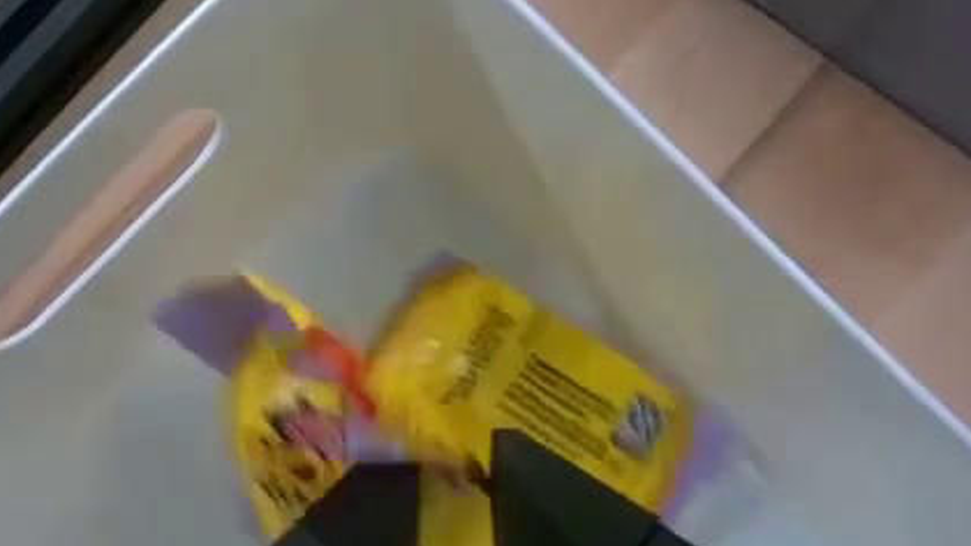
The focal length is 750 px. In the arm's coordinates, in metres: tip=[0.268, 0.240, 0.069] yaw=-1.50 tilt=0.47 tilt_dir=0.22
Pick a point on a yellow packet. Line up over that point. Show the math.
Yellow packet: at (530, 403)
Going straight down, the gripper lands at: (453, 447)
Gap right in the picture ≈ 0.017 m
Gap up in the picture ≈ 0.009 m
Picture right, in the arm's axes = (cos(yaw), sin(yaw)) = (cos(-1.50), sin(-1.50)) = (0.071, -0.997)
Picture up, in the arm's axes = (-sin(yaw), cos(yaw)) = (0.997, 0.071)
Move = gap right · picture right + gap up · picture up = 0.017 · (0.071, -0.997) + 0.009 · (0.997, 0.071) = (0.010, -0.016) m
Goal = tip + move = (0.268, 0.240) + (0.010, -0.016) = (0.278, 0.224) m
Length of the move = √(0.010² + (-0.016)²) = 0.019 m
Lined up already (within 0.02 m)? 0.019 < 0.02, so yes
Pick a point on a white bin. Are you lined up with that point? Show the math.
White bin: at (336, 45)
Going straight down, the gripper lands at: (453, 447)
Gap right in the picture ≈ -0.018 m
Gap up in the picture ≈ 0.068 m
Picture right, in the arm's axes = (cos(yaw), sin(yaw)) = (cos(-1.50), sin(-1.50)) = (0.071, -0.997)
Picture up, in the arm's axes = (-sin(yaw), cos(yaw)) = (0.997, 0.071)
Move = gap right · picture right + gap up · picture up = -0.018 · (0.071, -0.997) + 0.068 · (0.997, 0.071) = (0.067, 0.023) m
Goal = tip + move = (0.268, 0.240) + (0.067, 0.023) = (0.335, 0.263) m
Length of the move = √(0.067² + 0.023²) = 0.071 m
Lined up (within 0.02 m)? 0.071 ≥ 0.02, so no
